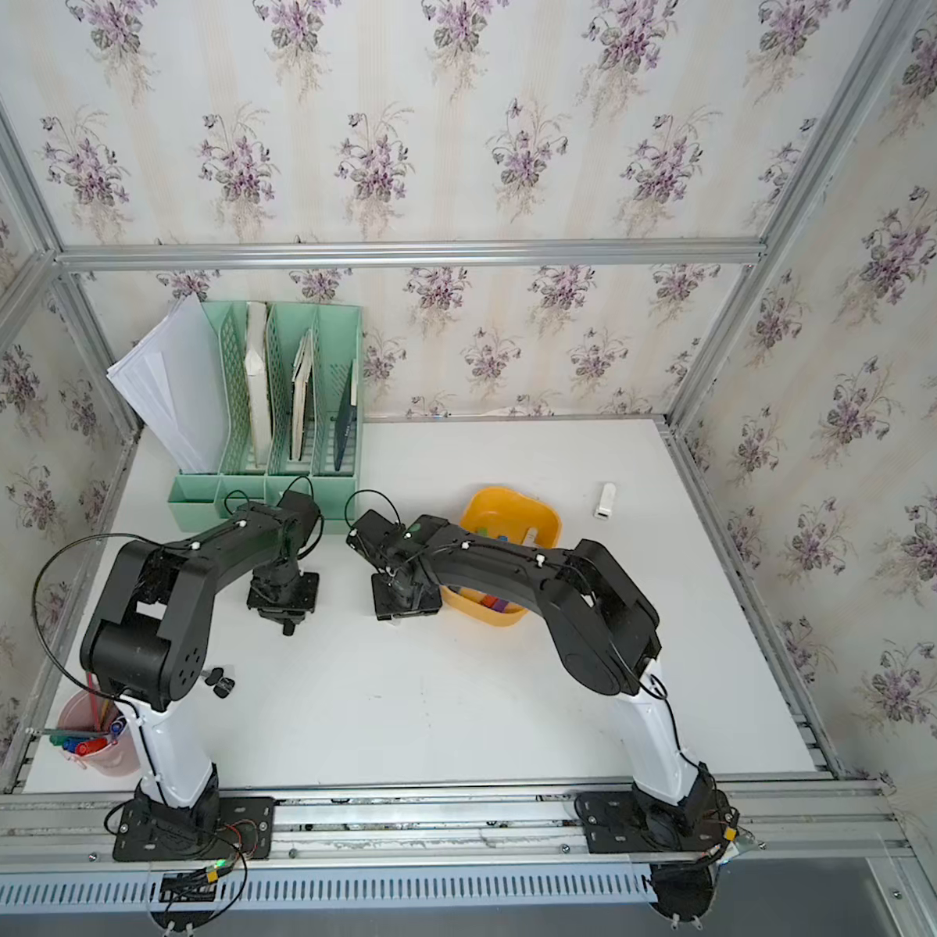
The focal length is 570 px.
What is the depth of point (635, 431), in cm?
123.8
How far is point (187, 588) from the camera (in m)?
0.508
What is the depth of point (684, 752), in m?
0.616
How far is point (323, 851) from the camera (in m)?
0.739
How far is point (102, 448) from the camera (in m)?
1.161
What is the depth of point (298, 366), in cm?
101.9
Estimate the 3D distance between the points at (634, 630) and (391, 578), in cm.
28.5
